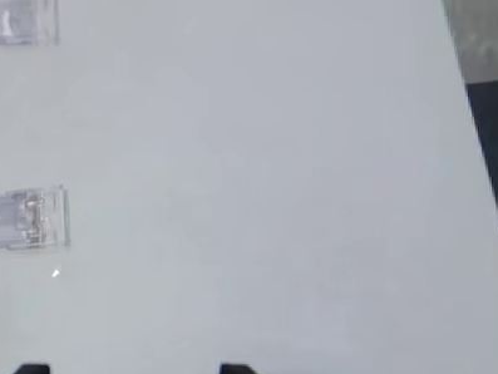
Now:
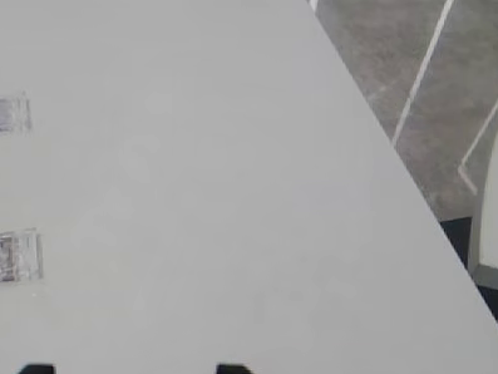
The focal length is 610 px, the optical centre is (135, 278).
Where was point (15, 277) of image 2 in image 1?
[41, 244]
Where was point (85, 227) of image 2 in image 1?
[117, 186]
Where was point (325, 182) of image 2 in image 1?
[385, 149]
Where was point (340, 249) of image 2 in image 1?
[388, 237]
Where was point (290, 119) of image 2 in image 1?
[359, 57]
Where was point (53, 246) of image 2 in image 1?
[81, 208]
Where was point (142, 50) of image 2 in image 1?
out of view
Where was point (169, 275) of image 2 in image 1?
[203, 254]
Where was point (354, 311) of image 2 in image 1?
[389, 314]
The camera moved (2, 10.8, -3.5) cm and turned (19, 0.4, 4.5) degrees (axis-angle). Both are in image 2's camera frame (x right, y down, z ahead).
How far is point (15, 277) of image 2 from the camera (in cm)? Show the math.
Match in image 1: (41, 244)
Lens distortion: small
Corrected for the turn = (41, 244) rotated by (-19, -0.4, -4.5) degrees = (39, 459)
Disparity in y = 459 - 277 = 182 px
Pixels from centre = 459 - 278 = 181 px
Depth = (focal length · move down - pixels from centre · move ahead) / disparity = (610 · 10.8 - 181 · (-3.5)) / 182 = (6588 - (-633.5)) / 182 = 7221.5 / 182 = 39.7 cm
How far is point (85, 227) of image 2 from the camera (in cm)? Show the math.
Match in image 1: (117, 186)
Lens distortion: small
Corrected for the turn = (117, 186) rotated by (-19, -0.4, -4.5) degrees = (113, 392)
Disparity in y = 392 - 227 = 165 px
Pixels from centre = 392 - 278 = 114 px
Depth = (focal length · move down - pixels from centre · move ahead) / disparity = (610 · 10.8 - 114 · (-3.5)) / 165 = (6588 - (-399)) / 165 = 6987 / 165 = 42.3 cm
